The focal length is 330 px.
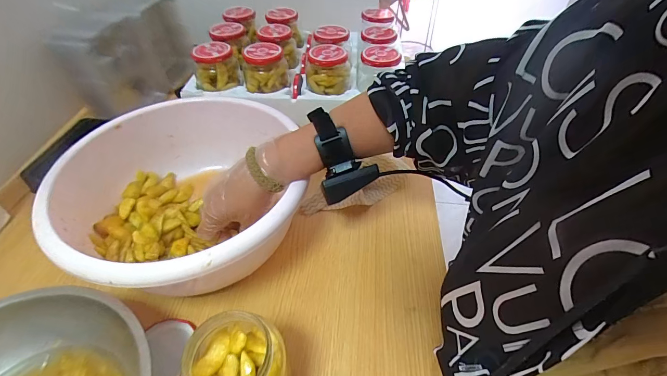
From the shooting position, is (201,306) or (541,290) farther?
(201,306)

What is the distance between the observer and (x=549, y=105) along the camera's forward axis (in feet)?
0.82

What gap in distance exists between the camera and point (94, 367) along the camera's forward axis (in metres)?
0.34

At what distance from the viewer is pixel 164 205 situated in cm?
46.8

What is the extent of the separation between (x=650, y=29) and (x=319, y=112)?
27.7 centimetres

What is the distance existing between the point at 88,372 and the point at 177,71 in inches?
26.29

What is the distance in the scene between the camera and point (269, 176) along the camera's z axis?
1.171ft

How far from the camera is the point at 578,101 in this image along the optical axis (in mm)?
216

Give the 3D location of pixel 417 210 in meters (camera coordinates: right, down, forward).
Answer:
(0.128, 0.034, 0.499)

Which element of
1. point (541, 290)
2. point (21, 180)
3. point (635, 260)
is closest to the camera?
point (635, 260)

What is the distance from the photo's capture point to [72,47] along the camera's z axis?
0.51 metres

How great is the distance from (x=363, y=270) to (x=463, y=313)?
20.5cm

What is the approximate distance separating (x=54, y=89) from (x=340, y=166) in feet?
2.10

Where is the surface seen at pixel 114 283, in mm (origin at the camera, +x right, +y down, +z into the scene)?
(-198, 86, 294)

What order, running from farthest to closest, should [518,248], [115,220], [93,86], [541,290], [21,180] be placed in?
[93,86], [21,180], [115,220], [518,248], [541,290]

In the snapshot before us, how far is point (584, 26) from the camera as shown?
228 mm

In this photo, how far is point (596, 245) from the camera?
177 millimetres

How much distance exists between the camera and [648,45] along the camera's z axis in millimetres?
189

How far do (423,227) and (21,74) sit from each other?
77.8 centimetres

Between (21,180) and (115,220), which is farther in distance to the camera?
(21,180)

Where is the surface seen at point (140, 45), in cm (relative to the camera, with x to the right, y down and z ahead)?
(-36.3, -26.8, 61.3)

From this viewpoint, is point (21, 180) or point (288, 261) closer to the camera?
point (288, 261)

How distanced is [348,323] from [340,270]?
71mm
